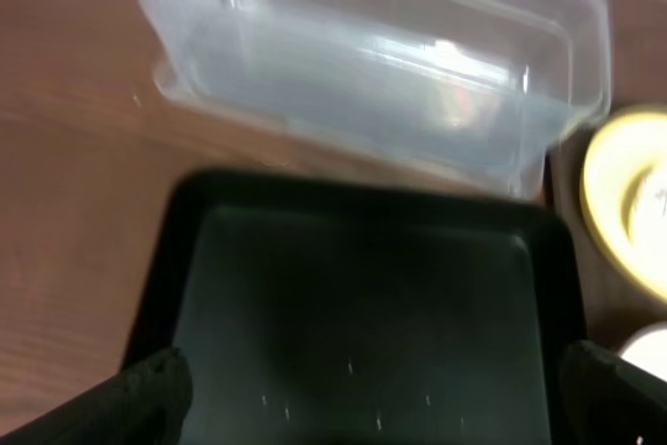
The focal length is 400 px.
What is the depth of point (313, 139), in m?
0.328
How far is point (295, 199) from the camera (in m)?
0.288
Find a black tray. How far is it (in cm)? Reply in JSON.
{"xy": [367, 310], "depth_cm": 27.7}
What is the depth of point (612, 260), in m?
0.314
